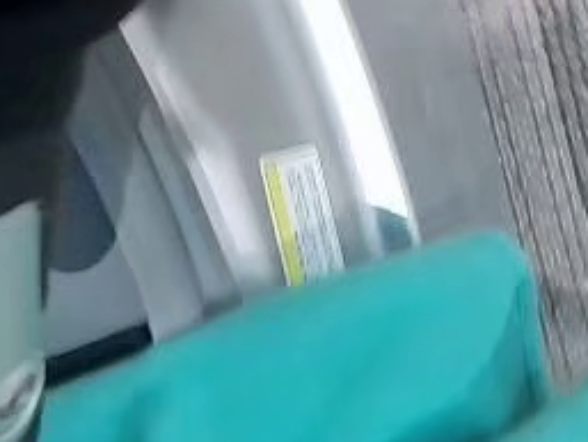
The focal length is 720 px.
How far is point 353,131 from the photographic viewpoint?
0.592 feet

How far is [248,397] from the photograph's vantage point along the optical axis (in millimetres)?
151

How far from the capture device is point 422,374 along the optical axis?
0.533ft

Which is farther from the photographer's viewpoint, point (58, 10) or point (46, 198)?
point (46, 198)

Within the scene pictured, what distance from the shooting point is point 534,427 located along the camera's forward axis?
17.3 cm

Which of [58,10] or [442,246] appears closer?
[58,10]

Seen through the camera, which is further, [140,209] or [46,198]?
[140,209]

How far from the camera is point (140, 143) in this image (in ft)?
0.476

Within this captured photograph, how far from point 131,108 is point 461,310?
0.294 ft

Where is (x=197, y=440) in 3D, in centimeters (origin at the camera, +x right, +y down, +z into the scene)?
(-1.8, 4.1, 14.6)

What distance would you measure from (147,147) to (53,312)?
1.40 inches

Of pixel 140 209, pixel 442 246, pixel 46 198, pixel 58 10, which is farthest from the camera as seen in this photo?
pixel 442 246

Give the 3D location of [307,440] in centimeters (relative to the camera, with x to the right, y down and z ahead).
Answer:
(0.3, 4.4, 15.3)

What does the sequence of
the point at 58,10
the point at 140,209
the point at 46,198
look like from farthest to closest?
1. the point at 140,209
2. the point at 46,198
3. the point at 58,10

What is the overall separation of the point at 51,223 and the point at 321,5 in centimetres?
10.8

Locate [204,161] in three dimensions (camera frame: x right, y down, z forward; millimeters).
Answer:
(-18, -13, 150)

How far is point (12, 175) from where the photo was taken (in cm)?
8.0

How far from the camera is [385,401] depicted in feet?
0.519

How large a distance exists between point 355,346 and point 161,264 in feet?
0.152

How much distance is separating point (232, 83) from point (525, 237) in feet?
0.863

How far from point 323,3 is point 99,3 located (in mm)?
117

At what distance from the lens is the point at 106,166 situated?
0.143 m

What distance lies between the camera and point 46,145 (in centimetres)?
8.0
